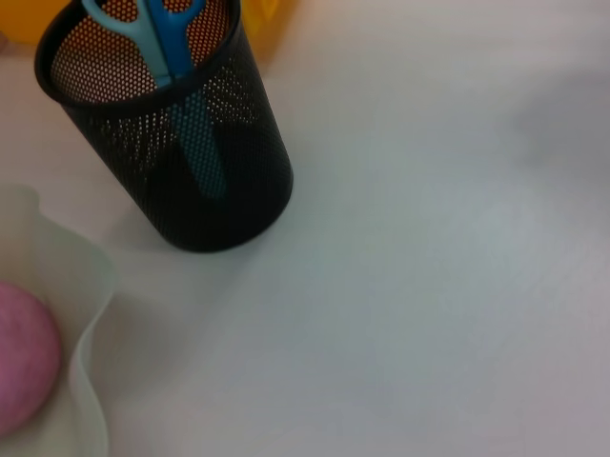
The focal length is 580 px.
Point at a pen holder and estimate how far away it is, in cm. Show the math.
Pixel: (193, 148)
Edges: (90, 143), (264, 89)
Size in pixels = √((264 - 90)² + (143 - 89)²) = 182 px
Real size ≈ 7.4 cm
Distance = focal length · real size / size in pixels = 580 · 7.4 / 182 = 23.6 cm
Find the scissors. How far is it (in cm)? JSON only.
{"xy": [157, 30], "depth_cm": 23.9}
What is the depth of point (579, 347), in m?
0.228
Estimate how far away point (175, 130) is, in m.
0.220
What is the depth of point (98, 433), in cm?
21.9
